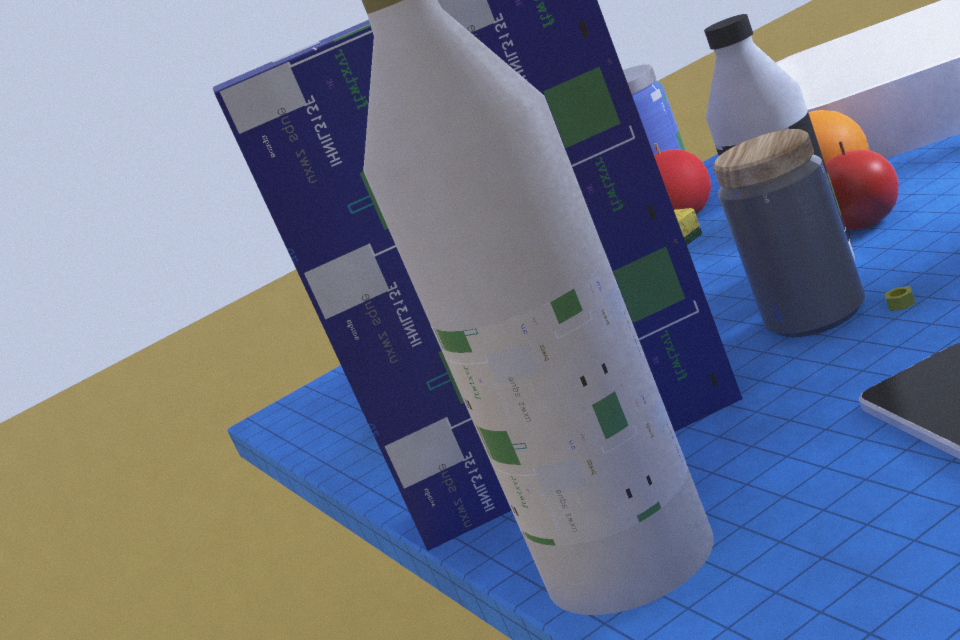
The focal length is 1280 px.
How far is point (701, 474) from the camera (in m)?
0.70
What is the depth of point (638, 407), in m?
0.58
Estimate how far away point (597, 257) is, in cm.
57.5
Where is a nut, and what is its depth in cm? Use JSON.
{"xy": [899, 298], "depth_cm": 78.5}
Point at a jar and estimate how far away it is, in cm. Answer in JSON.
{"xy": [789, 233], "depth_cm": 77.8}
